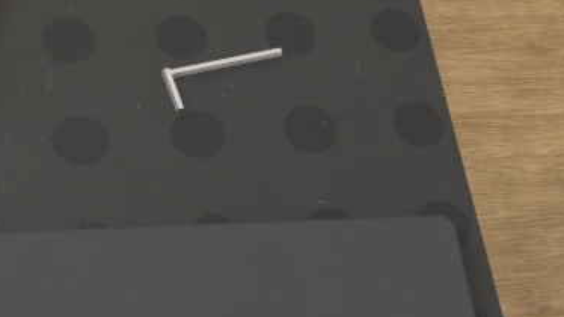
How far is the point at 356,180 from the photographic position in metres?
0.700

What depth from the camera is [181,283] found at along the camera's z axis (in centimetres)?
64.0

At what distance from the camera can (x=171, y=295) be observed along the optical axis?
636 mm

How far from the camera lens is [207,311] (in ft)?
2.085

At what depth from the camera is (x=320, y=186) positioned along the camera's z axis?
694mm

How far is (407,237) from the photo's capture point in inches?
26.60

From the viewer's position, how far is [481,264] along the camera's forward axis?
69.0 cm

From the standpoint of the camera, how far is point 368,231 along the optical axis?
673 mm
